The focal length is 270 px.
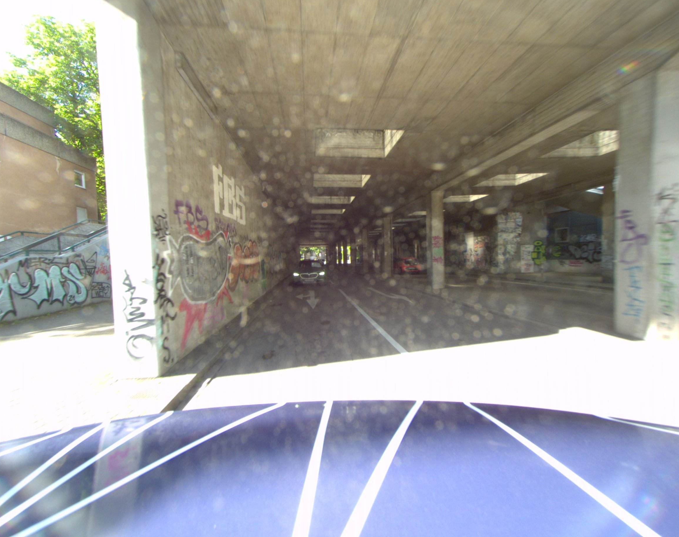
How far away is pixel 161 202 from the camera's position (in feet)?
12.2

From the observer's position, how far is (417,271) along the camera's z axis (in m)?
20.9

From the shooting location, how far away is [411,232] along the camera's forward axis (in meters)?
34.9

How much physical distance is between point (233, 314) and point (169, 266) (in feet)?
11.4

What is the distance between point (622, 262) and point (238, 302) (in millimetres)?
8141

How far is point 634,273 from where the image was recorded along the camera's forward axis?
4.32 metres

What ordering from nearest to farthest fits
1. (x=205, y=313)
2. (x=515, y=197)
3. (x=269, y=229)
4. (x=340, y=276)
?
(x=205, y=313) < (x=269, y=229) < (x=515, y=197) < (x=340, y=276)

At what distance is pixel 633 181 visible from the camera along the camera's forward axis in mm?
4301

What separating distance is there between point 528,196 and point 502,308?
36.6 feet

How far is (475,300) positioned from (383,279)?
371 inches

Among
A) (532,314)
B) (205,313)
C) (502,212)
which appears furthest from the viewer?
(502,212)

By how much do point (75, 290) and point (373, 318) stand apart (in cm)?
934

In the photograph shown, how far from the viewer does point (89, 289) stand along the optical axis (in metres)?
8.61

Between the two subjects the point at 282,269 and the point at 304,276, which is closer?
the point at 304,276

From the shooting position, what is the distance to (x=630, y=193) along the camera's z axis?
433 cm

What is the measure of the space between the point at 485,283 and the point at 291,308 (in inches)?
462

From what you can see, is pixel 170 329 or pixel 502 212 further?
pixel 502 212

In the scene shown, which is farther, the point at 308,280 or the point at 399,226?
the point at 399,226

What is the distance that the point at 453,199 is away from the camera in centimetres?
1707

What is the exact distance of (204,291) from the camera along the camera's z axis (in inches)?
203

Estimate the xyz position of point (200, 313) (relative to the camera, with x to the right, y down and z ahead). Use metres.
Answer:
(-2.61, 0.84, 4.85)

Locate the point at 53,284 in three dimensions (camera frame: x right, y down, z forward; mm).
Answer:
(-8309, 458, 7380)

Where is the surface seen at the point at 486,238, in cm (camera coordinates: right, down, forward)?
(1104, -225, 2069)
